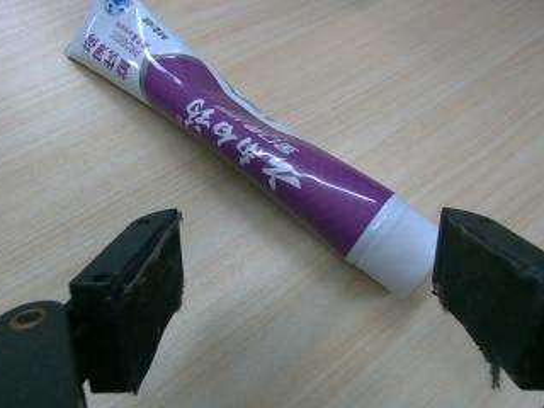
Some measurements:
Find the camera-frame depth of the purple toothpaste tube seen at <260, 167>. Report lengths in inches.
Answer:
5.2 inches.
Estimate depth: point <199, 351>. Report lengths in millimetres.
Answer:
123 millimetres.
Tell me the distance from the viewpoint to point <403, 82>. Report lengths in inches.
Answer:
7.5 inches.
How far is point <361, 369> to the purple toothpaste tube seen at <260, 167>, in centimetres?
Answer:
7.7 centimetres.
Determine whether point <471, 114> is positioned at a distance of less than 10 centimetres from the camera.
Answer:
No.
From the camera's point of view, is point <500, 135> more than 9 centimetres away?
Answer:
Yes.
